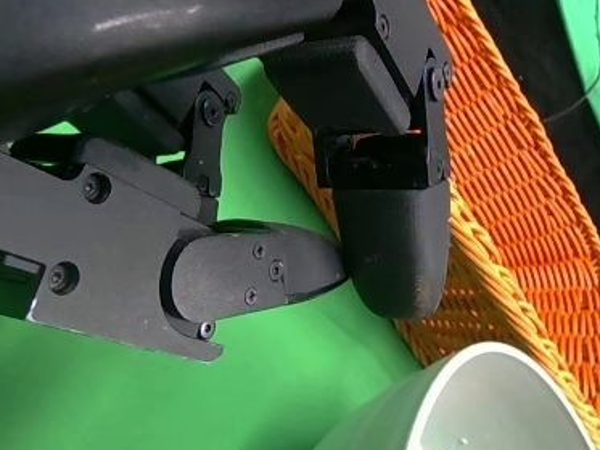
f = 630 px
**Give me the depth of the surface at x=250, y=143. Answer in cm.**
The surface at x=250, y=143 sits about 32.9 cm away.

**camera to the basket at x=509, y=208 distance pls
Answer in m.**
Depth: 0.460 m.

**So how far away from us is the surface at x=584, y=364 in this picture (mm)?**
404 mm or so.

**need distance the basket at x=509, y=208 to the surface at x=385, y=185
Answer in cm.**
It's about 32.8 cm.

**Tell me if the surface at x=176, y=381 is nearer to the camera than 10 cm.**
no

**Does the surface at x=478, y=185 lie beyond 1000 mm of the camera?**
no

